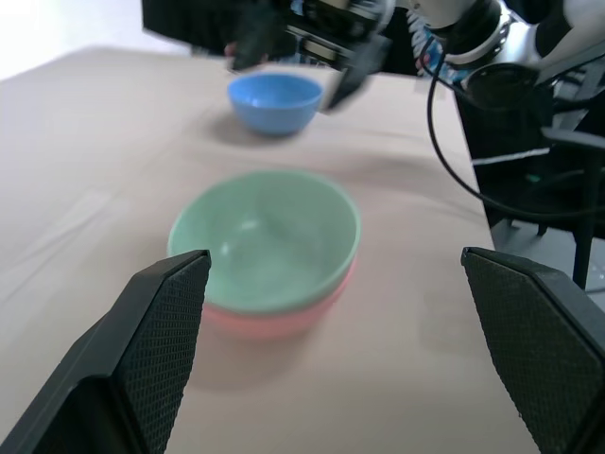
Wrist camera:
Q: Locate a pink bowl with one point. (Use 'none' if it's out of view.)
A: (275, 320)
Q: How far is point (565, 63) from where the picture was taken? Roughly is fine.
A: Around 34 cm.
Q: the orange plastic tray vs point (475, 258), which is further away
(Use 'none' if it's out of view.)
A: none
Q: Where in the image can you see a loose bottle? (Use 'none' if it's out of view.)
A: none
